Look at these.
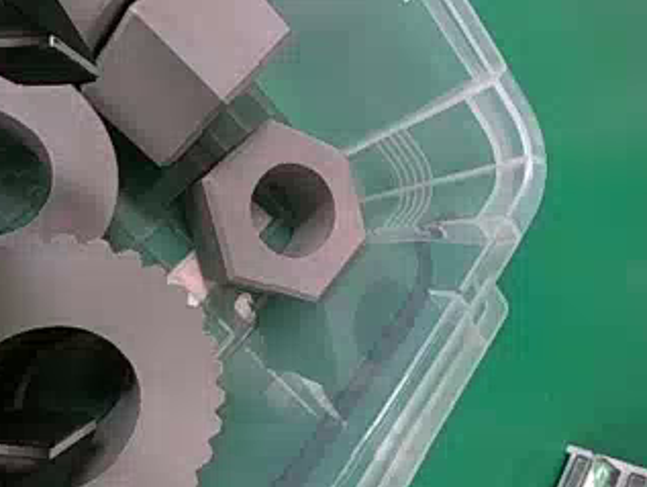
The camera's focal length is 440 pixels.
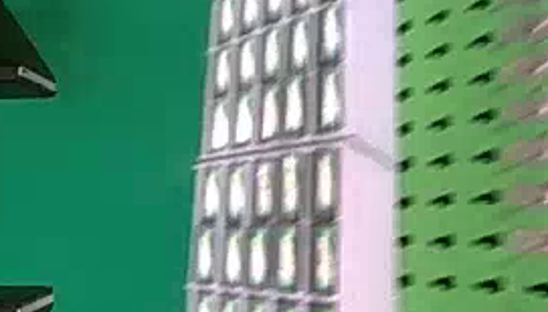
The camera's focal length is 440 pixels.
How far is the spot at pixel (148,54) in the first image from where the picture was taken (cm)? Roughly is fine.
17 cm
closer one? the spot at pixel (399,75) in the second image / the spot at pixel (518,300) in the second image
The spot at pixel (518,300) in the second image
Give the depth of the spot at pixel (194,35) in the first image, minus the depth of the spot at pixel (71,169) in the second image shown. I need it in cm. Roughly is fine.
-28 cm
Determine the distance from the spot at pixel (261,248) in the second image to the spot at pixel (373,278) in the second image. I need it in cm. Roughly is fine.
13 cm
